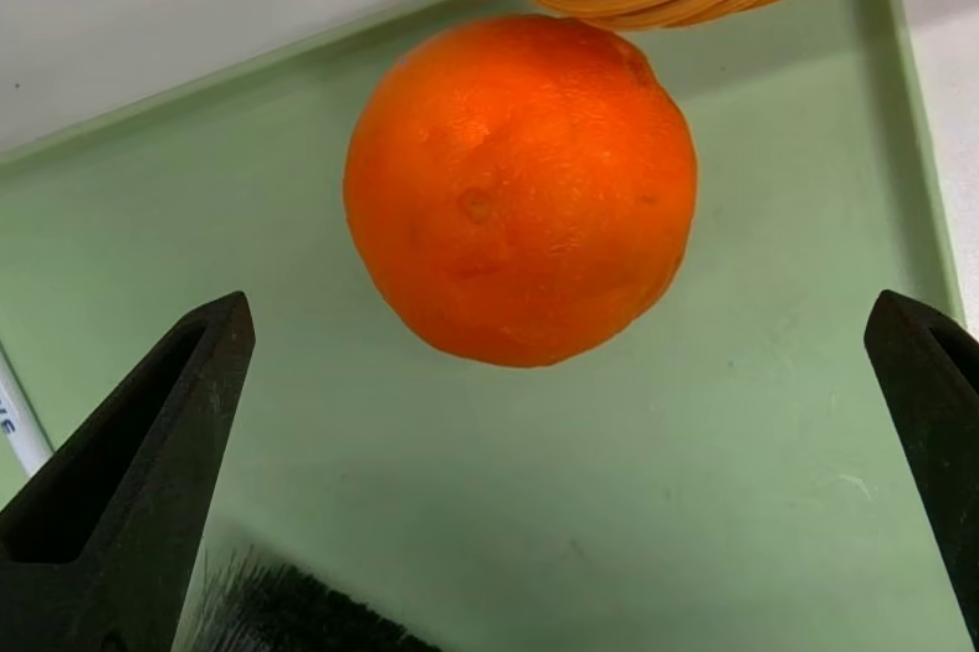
### From this view, does the orange at (522,153) appear narrower than 40 millimeters?
no

### To get the tray at (626,517) over to the orange at (522,153), would it have to move closer to the camera or farther from the camera?
closer

### To get the orange at (522,153) to the tray at (626,517), which way does it have to go in the frame: down or up?
down

